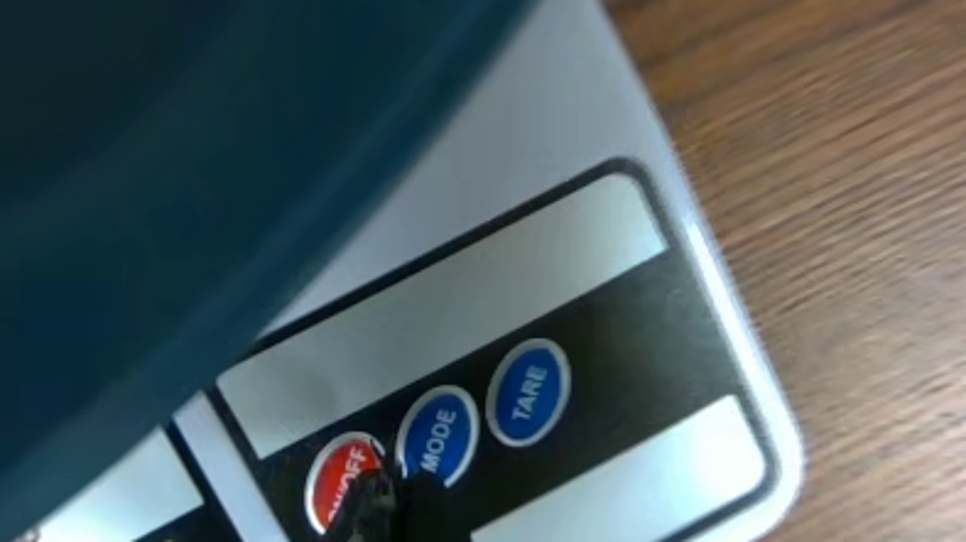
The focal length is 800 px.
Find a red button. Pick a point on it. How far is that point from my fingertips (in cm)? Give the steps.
Where the fingertips would meet: pixel (404, 513), depth ≈ 9.5 cm
Red button: pixel (349, 459), depth ≈ 11.1 cm
Ahead = object depth - fingertip depth = 11.1 - 9.5 = 1.6 cm
Right of the fingertips ≈ -0.8 cm
Down from the fingertips ≈ -0.2 cm
Straight-line distance = sqrt(ahead^2 + right^2 + down^2) = sqrt(1.6^2 + (-0.8)^2 + (-0.2)^2) = 1.8 cm
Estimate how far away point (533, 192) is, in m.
0.112
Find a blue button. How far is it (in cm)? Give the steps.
Position in the image: (528, 388)
Edges: (504, 442), (553, 344)
Size in the image = sqrt((553 - 504)^2 + (442 - 344)^2) = 110 px
True size ≈ 1.6 cm
Distance from the camera = focal length * true size / size in the image = 800 * 1.6 / 110 = 11.6 cm
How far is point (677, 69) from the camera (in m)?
0.135
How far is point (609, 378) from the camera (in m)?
0.114
